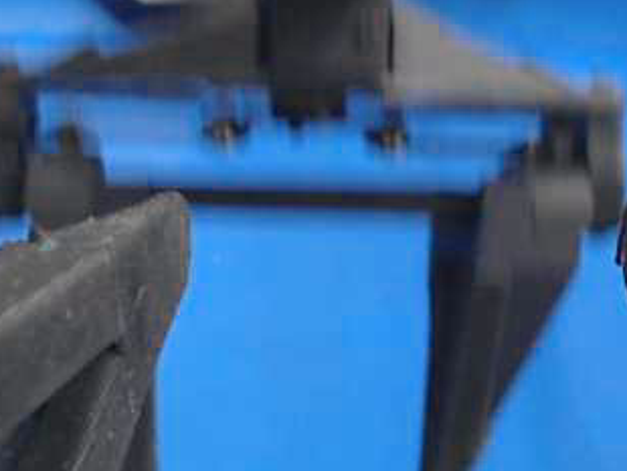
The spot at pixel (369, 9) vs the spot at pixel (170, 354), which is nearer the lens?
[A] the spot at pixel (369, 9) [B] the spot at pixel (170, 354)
A
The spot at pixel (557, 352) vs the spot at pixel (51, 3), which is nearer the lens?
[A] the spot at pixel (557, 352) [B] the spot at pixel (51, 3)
A
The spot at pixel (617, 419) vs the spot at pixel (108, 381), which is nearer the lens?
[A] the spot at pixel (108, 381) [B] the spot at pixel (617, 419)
A
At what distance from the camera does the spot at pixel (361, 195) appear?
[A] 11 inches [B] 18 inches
A
